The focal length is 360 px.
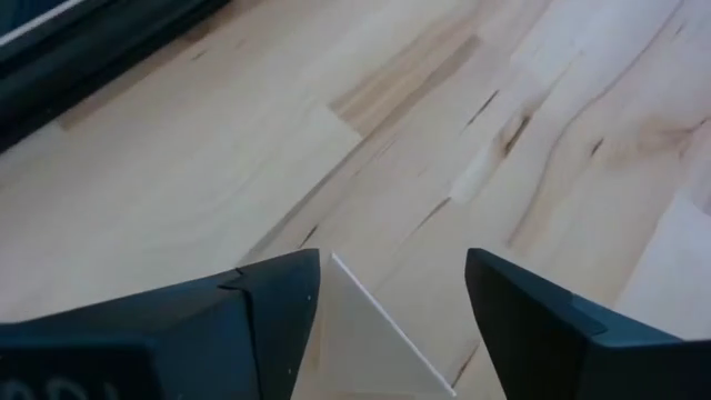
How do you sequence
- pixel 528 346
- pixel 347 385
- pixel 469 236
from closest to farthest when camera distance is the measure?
1. pixel 528 346
2. pixel 347 385
3. pixel 469 236

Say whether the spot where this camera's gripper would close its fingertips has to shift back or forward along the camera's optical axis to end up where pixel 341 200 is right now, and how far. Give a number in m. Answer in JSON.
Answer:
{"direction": "forward", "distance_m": 0.044}

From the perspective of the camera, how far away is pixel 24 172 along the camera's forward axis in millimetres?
139

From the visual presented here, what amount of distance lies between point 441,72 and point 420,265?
0.099 meters

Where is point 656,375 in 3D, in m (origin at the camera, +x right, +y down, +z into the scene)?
(0.038, 0.022, 0.046)

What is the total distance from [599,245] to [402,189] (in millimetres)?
95

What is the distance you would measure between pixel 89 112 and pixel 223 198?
69mm

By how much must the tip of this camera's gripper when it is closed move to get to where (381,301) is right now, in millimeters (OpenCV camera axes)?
(-1, 20, 33)

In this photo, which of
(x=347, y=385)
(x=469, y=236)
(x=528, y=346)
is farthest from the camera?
(x=469, y=236)

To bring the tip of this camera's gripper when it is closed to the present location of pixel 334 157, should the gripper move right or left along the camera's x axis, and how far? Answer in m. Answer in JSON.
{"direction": "left", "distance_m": 0.021}

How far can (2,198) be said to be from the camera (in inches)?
5.30

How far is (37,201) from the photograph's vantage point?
136mm

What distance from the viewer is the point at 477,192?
6.44 inches

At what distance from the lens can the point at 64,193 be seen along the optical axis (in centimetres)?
13.8

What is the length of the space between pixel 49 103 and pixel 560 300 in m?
0.190

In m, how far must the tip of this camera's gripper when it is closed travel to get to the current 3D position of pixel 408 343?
0.047

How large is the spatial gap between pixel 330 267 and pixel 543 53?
16.5 cm

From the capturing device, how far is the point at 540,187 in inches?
6.66

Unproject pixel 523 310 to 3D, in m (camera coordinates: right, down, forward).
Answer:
(0.034, 0.022, 0.075)

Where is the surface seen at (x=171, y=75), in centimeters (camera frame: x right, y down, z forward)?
(-8.4, -5.8, 16.0)

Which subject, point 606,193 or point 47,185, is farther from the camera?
point 606,193

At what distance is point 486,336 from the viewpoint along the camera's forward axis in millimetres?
92

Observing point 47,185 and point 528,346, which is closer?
point 528,346

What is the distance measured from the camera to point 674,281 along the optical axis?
0.537 feet

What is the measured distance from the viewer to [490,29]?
0.196 metres

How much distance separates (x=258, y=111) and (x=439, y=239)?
9.8cm

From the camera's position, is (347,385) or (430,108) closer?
(347,385)
